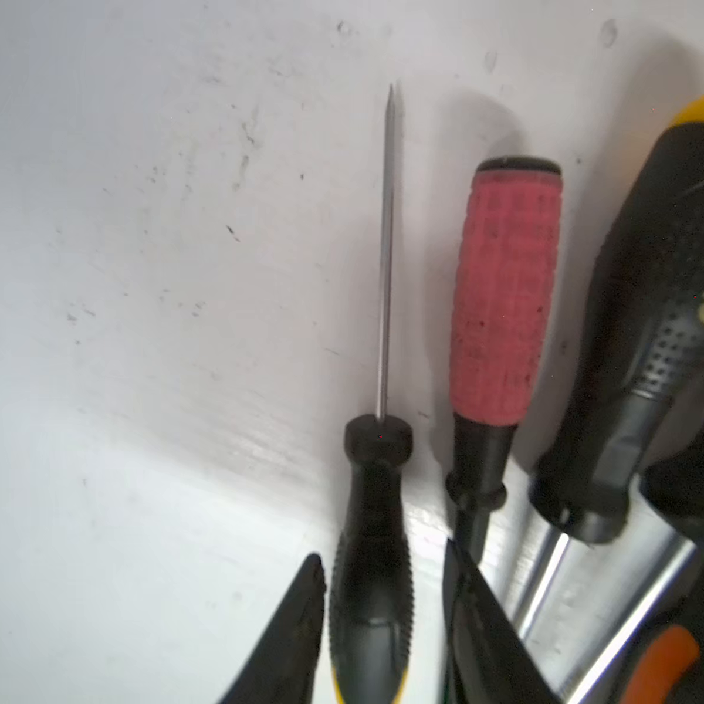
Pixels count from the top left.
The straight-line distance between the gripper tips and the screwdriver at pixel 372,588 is 7 millimetres.
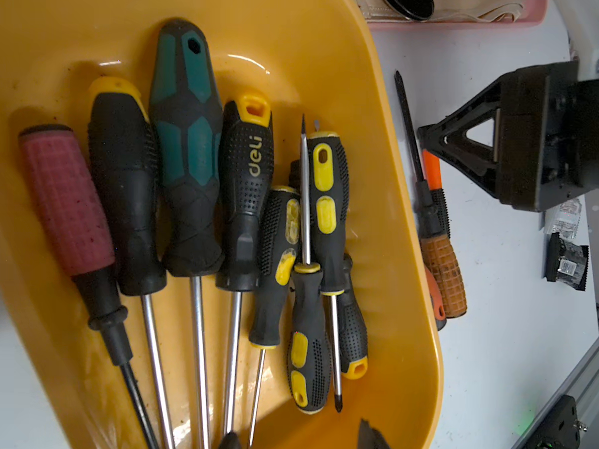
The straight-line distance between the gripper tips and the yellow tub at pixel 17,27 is 154 millimetres.
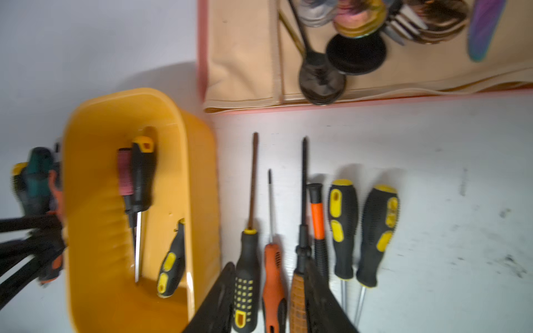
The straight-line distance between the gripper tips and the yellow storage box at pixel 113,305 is 251 millimetres.
